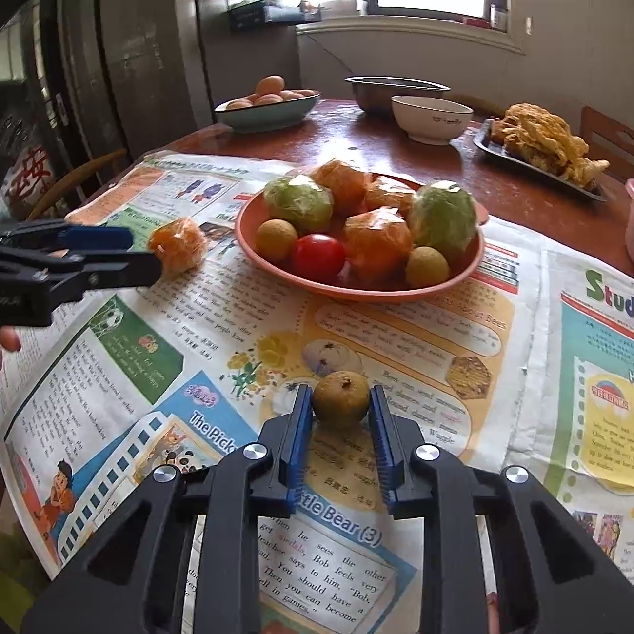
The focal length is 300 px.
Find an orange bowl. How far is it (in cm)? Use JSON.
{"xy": [255, 212], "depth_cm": 19.1}
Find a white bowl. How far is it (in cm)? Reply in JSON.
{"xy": [434, 122], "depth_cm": 30.0}
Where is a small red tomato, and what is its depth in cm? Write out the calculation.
Pixel: (317, 256)
Edges: (292, 248), (343, 266)
Size in pixels = √((343 − 292)² + (266 − 248)²) = 54 px
Physical size ≈ 3.0 cm
Depth = focal length × physical size ÷ size in pixels = 300 × 3.0 ÷ 54 = 16.7 cm
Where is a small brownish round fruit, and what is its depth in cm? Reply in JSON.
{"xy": [339, 399], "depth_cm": 11.2}
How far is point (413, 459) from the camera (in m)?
0.076
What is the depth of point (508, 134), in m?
0.341
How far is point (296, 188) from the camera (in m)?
0.174
